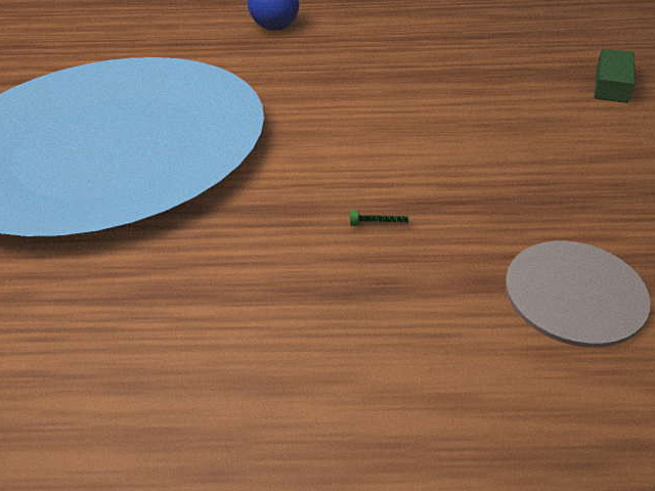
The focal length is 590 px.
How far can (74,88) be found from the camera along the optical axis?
1.844 feet

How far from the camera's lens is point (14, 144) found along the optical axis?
0.51 m

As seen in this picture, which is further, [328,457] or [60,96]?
[60,96]

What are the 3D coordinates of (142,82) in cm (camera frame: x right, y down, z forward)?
(-17.5, -15.5, 56.7)

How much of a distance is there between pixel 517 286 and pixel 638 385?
8.6cm

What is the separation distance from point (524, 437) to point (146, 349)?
0.21 meters

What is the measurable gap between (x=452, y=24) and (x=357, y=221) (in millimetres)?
363

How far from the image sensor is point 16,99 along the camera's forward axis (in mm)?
544

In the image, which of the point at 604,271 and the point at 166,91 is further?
the point at 166,91

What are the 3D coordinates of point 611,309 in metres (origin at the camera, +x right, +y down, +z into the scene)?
(0.169, 0.038, 0.342)

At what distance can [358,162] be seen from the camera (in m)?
0.47

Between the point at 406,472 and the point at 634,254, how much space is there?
21.8 cm

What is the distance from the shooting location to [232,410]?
12.32 inches

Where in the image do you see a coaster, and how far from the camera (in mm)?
(577,294), 352 mm

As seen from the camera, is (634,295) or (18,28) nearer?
(634,295)

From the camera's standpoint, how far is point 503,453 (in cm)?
28.5

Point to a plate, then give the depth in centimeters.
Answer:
(94, 146), 50.0 centimeters

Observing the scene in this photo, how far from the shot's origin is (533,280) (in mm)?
362

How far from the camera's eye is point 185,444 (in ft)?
0.99

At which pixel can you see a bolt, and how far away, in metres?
(373, 218), 0.409 metres

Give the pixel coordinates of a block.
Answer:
[615,76]
